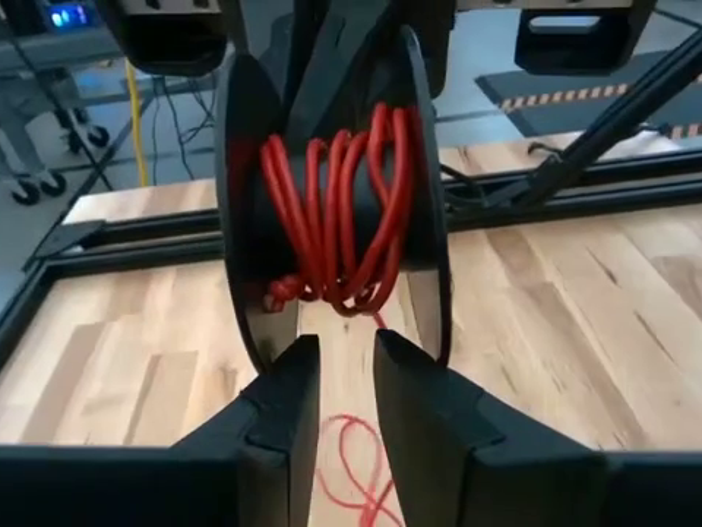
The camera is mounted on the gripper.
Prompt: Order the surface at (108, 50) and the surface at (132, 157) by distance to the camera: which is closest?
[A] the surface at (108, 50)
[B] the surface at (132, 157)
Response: A

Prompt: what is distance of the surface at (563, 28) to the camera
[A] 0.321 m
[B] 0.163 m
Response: B

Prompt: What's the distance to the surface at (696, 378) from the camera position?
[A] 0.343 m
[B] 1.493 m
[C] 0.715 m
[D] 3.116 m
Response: A

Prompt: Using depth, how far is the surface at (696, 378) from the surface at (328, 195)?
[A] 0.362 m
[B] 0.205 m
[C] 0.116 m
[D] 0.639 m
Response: A

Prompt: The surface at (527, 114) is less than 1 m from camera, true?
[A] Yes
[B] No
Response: B

